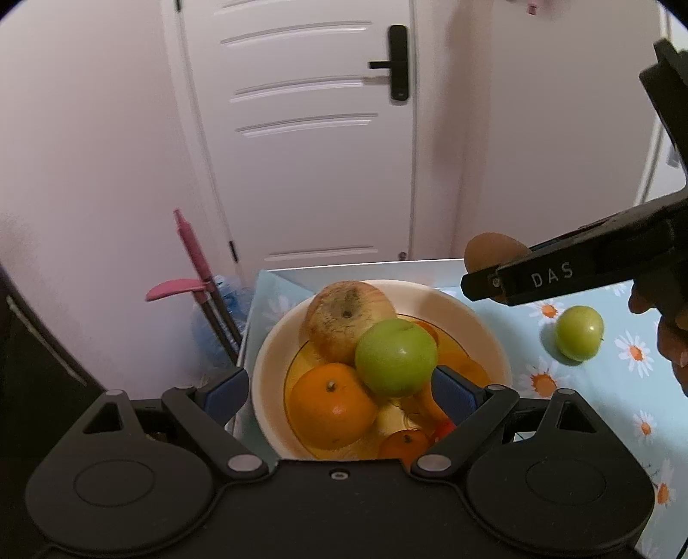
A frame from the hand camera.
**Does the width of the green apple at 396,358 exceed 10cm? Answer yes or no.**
No

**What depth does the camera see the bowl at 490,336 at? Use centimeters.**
24.8cm

